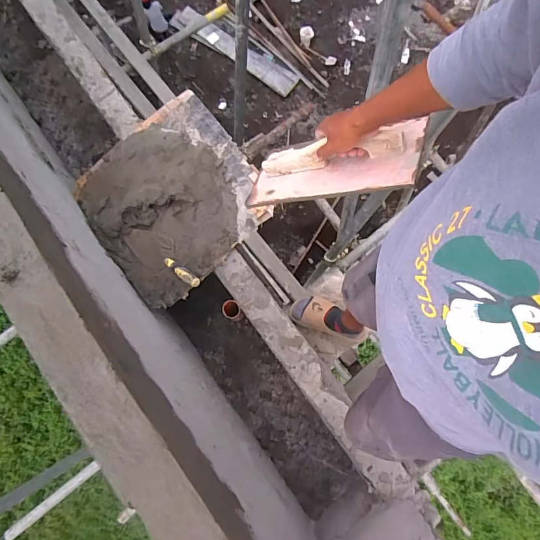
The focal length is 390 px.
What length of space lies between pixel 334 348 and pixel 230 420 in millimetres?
434

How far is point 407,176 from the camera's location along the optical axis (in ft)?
1.980

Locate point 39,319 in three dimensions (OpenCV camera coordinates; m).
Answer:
(-0.425, 0.091, 0.719)

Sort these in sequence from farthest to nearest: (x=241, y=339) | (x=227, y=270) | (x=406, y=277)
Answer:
(x=241, y=339) > (x=227, y=270) > (x=406, y=277)

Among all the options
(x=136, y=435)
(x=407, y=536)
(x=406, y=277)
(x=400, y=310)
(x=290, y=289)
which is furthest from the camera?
(x=290, y=289)

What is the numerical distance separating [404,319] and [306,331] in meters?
0.942

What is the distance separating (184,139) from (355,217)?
2.276 ft

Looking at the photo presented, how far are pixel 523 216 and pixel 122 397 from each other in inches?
26.47

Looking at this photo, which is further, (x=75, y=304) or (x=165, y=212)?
(x=165, y=212)

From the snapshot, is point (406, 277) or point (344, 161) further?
point (344, 161)

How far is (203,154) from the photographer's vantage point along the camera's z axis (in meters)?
1.152

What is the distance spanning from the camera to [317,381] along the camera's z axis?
1.061 metres

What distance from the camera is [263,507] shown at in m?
0.893

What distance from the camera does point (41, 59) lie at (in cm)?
158.1

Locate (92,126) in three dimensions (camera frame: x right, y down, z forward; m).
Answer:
(-0.709, -0.574, 1.563)

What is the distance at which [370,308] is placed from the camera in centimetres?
78.4

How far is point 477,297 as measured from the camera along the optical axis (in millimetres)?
319

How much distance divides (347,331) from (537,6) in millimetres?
1153

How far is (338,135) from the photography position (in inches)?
24.24

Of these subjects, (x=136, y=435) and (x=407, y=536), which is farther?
(x=407, y=536)

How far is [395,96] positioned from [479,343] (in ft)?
1.129

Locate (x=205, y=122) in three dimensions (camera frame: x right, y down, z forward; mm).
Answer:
(-195, -443, 1170)

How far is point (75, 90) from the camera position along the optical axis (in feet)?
5.158
